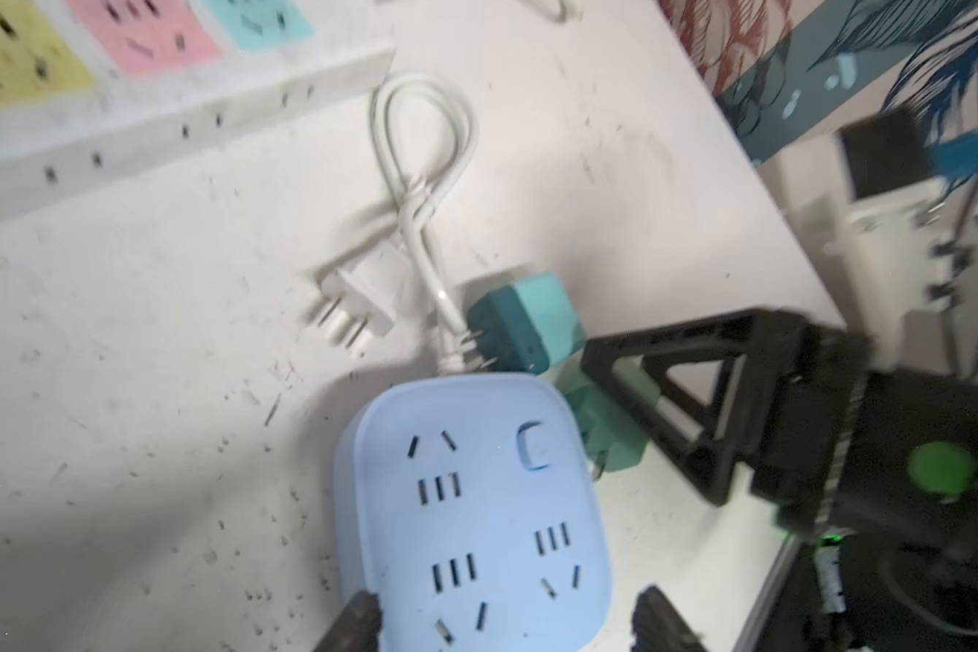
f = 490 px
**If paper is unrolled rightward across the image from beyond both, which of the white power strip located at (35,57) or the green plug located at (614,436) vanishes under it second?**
the green plug

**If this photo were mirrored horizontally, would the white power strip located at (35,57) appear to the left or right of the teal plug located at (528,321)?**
right

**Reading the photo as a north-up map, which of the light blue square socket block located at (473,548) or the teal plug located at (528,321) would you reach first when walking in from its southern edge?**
the light blue square socket block

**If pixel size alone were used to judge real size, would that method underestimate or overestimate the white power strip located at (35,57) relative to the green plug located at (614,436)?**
overestimate

